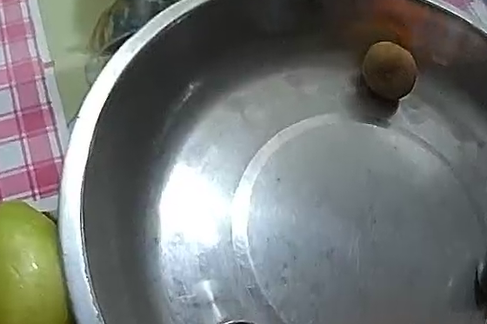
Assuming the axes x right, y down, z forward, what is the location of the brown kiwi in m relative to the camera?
(0.067, -0.062, 0.228)

